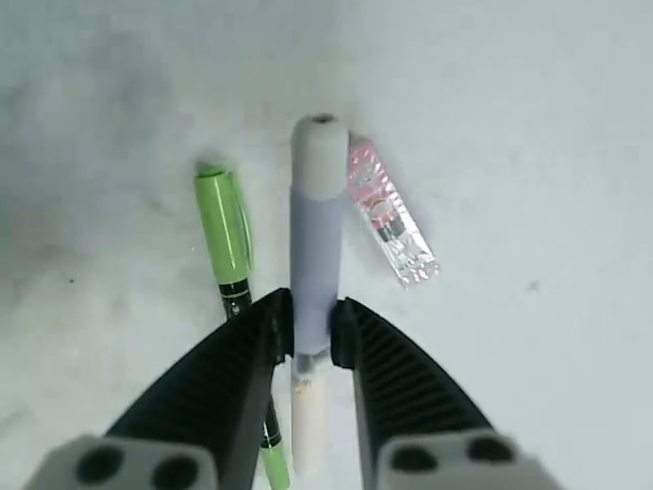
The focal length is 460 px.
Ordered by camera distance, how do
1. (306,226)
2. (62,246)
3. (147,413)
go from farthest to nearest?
(62,246), (306,226), (147,413)

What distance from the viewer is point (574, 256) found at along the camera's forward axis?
203 mm

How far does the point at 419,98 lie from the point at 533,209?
69mm

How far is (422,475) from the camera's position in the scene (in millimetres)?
72

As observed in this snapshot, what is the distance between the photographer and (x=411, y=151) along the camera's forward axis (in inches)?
6.98

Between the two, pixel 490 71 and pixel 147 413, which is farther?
pixel 490 71

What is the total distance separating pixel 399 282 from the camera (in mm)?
193

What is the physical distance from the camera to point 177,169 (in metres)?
0.166

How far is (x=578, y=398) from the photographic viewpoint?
22.6 cm

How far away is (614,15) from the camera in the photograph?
173 millimetres

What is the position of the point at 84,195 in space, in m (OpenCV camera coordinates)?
(-0.084, -0.017, 0.164)

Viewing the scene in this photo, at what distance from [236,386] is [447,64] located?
0.135 meters

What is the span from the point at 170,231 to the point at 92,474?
112mm

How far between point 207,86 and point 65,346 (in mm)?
111

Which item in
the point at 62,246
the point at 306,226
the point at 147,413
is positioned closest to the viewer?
the point at 147,413

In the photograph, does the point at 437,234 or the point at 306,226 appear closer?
the point at 306,226

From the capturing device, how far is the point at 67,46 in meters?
0.148

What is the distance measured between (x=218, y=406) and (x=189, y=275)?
3.75 inches

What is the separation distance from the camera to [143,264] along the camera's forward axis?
17.5 centimetres

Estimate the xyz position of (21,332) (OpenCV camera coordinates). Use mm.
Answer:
(-114, 33, 176)

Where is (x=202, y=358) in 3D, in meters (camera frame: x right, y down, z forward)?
(-0.028, 0.026, 0.106)

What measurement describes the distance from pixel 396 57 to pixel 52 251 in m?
0.141

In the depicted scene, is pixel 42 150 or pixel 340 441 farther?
pixel 340 441
